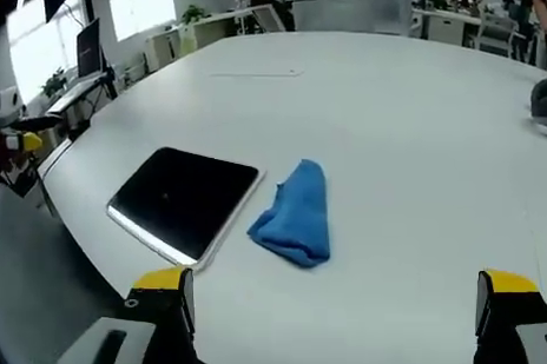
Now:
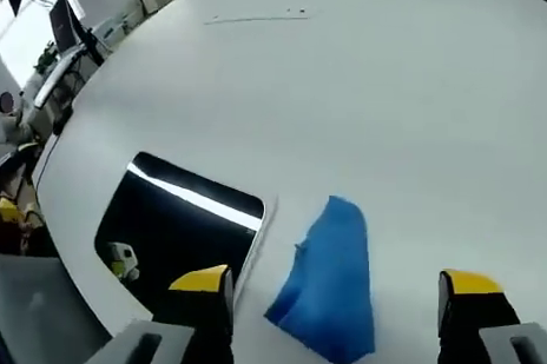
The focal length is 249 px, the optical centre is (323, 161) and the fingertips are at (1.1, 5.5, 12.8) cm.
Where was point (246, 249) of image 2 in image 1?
[241, 196]
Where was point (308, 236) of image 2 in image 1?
[285, 180]
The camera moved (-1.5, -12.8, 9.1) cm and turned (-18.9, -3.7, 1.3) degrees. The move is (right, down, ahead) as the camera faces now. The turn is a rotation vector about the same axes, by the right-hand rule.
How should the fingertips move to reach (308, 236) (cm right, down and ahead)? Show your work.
Match in image 1: (285, 180)
Lens distortion: small
Corrected for the turn = (285, 180) rotated by (18.9, 3.7, -1.3) degrees = (300, 97)
Parallax in y = 97 − 236 = -139 px
Pixels from centre = 97 − 161 = -64 px
Depth = (focal length × move down − pixels from centre × move ahead) / parallax = (249 × (-12.8) − (-64) × 9.1) / (-139) = (-3187.2 − (-582.4)) / (-139) = -2604.8 / (-139) = 18.7 cm
Right of the camera ≈ -1.2 cm
Down from the camera ≈ 5.9 cm
From the fingertips = (right, down, depth) − fingertips = (-1.2, 5.9, 18.7) − (1.1, 5.5, 12.8) = (-2.3, 0.4, 5.9) cm
If I closed now, would that point be between the fingertips? no
